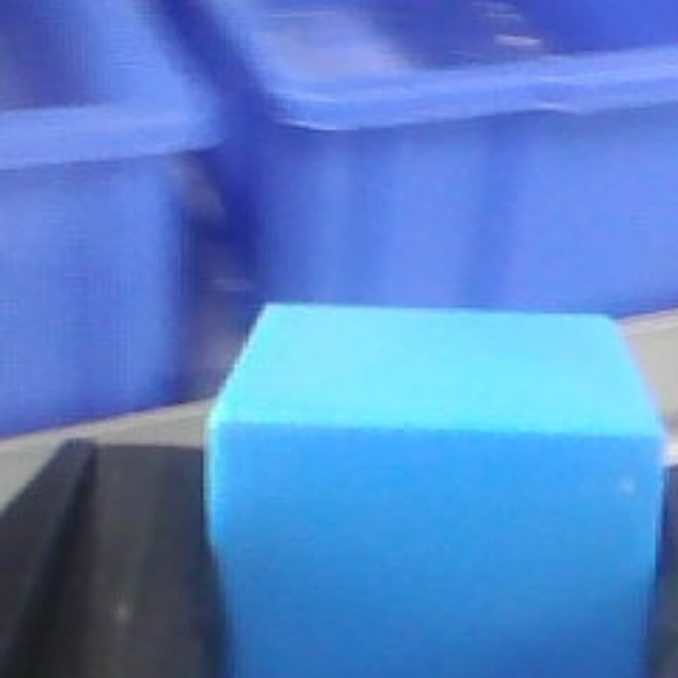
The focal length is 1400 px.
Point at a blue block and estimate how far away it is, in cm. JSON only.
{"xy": [436, 481], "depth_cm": 10.5}
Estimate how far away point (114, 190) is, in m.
0.565
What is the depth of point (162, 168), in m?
0.572
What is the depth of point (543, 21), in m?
0.978
